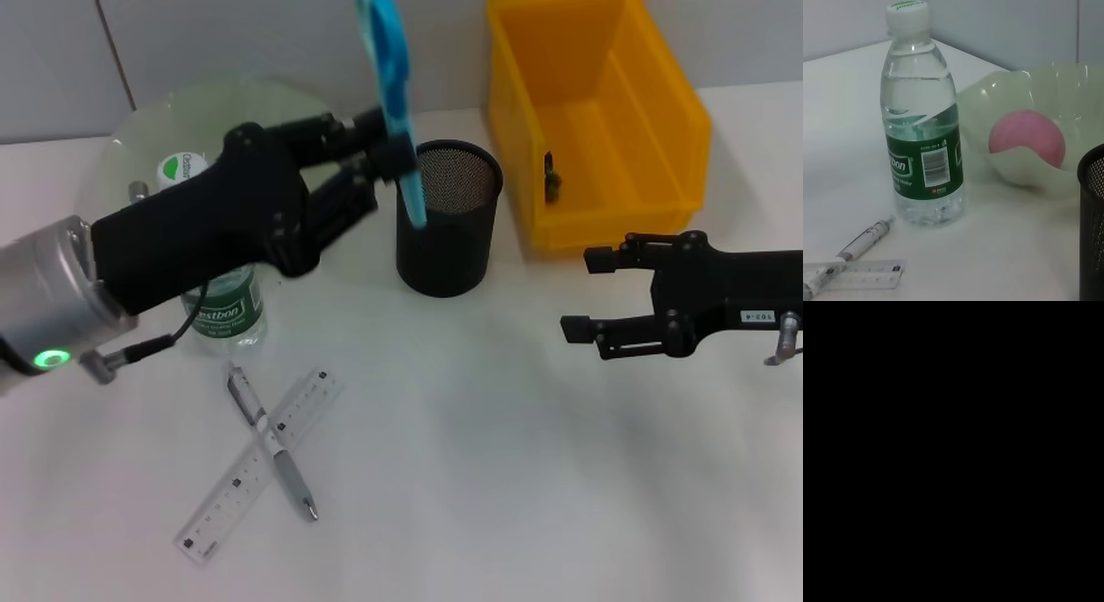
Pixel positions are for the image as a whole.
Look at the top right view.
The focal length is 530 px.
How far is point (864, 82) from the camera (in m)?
0.762
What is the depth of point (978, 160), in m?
0.530
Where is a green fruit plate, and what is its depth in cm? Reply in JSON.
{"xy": [1092, 106], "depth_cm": 56.1}
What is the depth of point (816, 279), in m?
0.383
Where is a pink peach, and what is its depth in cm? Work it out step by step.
Location: (1028, 138)
Edge pixels: (992, 127), (1064, 143)
Size in pixels = sqrt((1064 - 992)^2 + (143 - 127)^2) = 74 px
True size: about 6.4 cm
Depth = focal length * true size / size in pixels = 530 * 6.4 / 74 = 45.8 cm
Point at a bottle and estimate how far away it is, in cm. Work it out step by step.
Location: (920, 128)
Edge pixels: (908, 0), (930, 225)
Size in pixels = sqrt((930 - 908)^2 + (225 - 0)^2) = 226 px
True size: about 18.2 cm
Depth = focal length * true size / size in pixels = 530 * 18.2 / 226 = 42.7 cm
